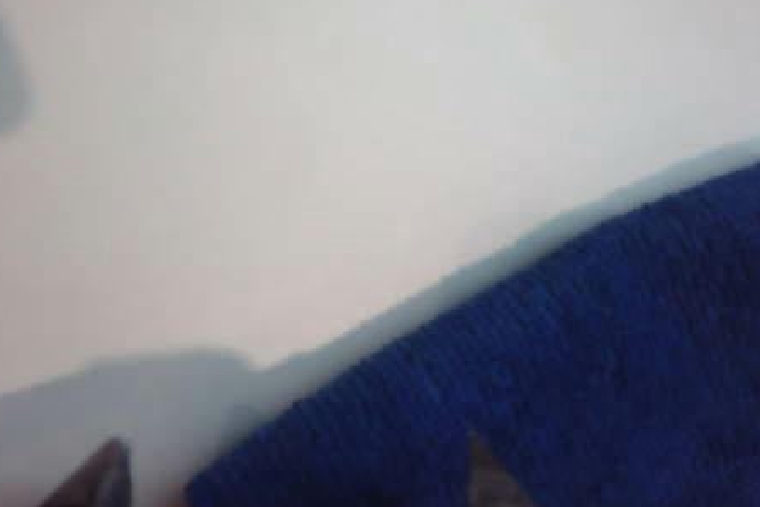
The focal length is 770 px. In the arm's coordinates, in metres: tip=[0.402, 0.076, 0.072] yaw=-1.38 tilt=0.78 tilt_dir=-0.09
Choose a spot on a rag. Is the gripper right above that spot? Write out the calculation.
Rag: pixel (628, 380)
Spot straight below the gripper: (265, 442)
Gap right in the image ≈ 0.064 m
Gap up in the image ≈ 0.010 m
Image right, in the arm's axes = (cos(yaw), sin(yaw)) = (cos(-1.38), sin(-1.38)) = (0.190, -0.982)
Image up, in the arm's axes = (-sin(yaw), cos(yaw)) = (0.982, 0.190)
Move = gap right × image right + gap up × image up = 0.064 × (0.190, -0.982) + 0.010 × (0.982, 0.190) = (0.022, -0.061) m
New position = tip + move = (0.402, 0.076) + (0.022, -0.061) = (0.424, 0.015) m
Distance to move = √(0.022² + (-0.061)²) = 0.065 m
Lined up (within 0.02 m)? 0.065 ≥ 0.02, so no
